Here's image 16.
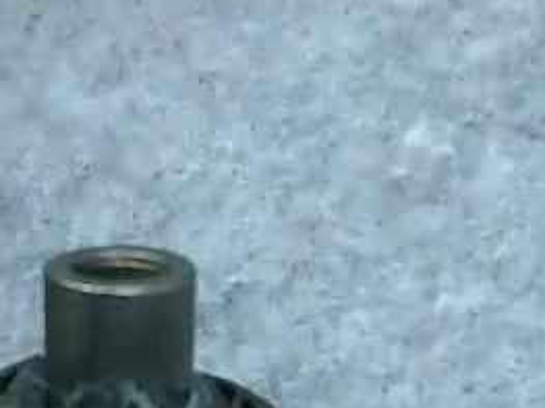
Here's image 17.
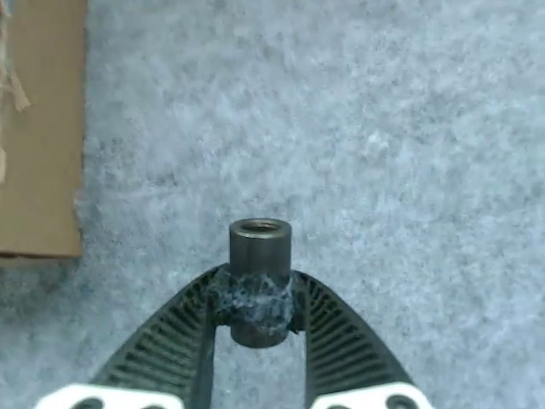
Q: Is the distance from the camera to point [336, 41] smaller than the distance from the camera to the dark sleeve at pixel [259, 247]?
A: no
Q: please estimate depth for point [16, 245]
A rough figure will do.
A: Point [16, 245] sits about 0.14 m away.
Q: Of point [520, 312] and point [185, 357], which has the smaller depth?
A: Point [185, 357] is closer to the camera.
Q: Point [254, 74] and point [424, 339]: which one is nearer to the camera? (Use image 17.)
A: Point [424, 339] is nearer.
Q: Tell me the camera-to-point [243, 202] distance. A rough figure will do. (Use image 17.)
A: I'd say 0.17 m.
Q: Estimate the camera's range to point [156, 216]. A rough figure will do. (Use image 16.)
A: It's about 0.18 m away.
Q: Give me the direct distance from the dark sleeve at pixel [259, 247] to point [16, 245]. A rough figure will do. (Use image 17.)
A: Approximately 0.10 m.
